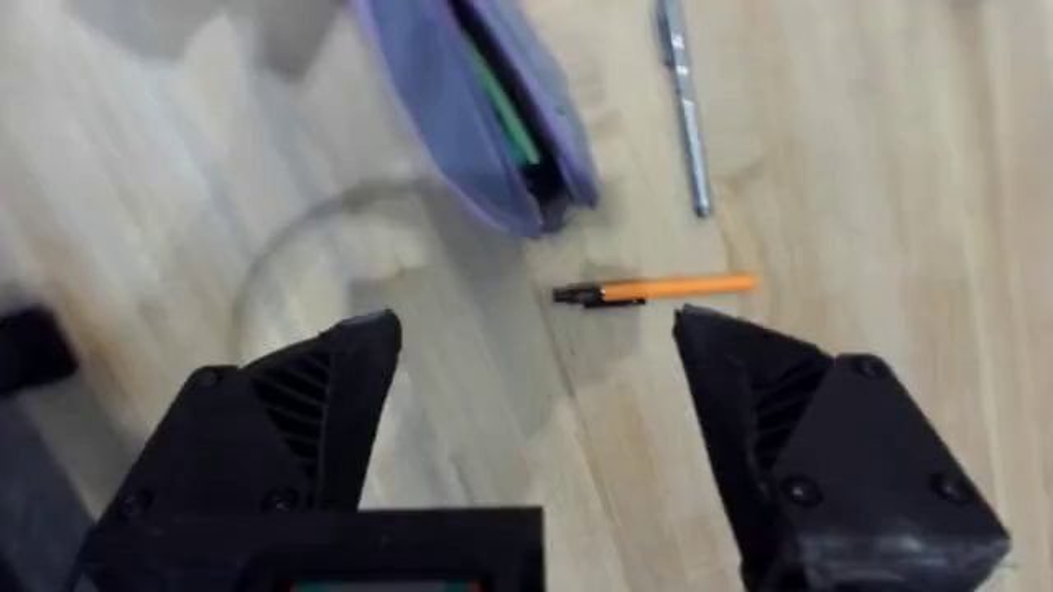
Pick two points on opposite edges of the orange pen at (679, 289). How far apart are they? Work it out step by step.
Physical size ≈ 14.3 cm
Edge pixels: (553, 297), (755, 285)
Size in pixels = √((755 − 553)² + (297 − 285)²) = 202 px
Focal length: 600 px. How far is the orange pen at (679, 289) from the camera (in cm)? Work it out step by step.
Distance from the camera = focal length × physical size / size in pixels = 600 × 14.3 / 202 = 42.5 cm
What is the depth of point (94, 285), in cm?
35.4
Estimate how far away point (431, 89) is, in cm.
30.5
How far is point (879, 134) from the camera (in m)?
0.42
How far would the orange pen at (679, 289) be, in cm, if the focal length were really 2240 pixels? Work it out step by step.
Distance from the camera = focal length × physical size / size in pixels = 2240 × 14.3 / 202 = 158.6 cm
